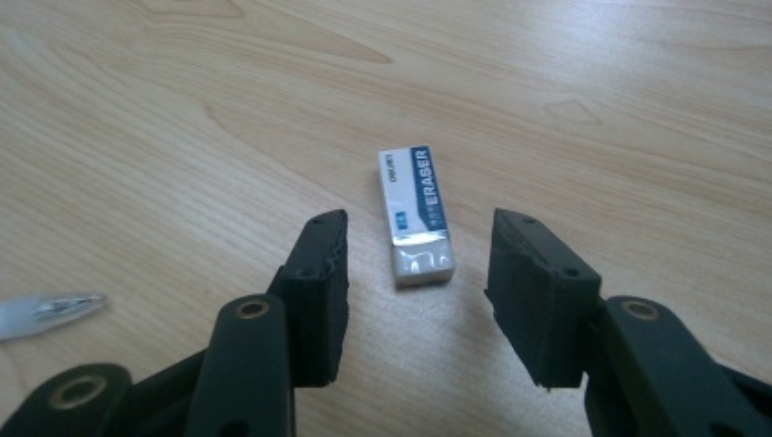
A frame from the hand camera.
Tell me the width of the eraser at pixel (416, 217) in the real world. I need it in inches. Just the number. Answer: 0.7
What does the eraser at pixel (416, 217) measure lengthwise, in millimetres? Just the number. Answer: 44
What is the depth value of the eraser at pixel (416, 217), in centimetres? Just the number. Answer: 12.0
